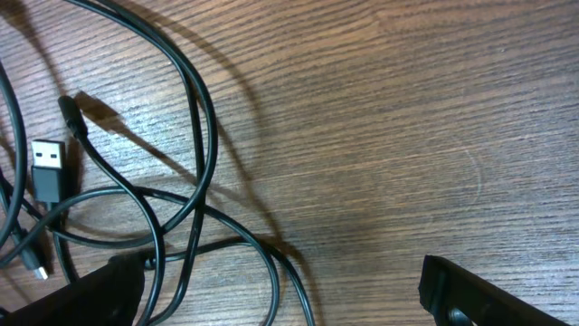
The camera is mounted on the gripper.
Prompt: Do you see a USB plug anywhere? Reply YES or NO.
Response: YES

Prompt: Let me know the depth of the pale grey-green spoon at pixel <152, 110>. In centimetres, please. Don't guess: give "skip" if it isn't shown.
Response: skip

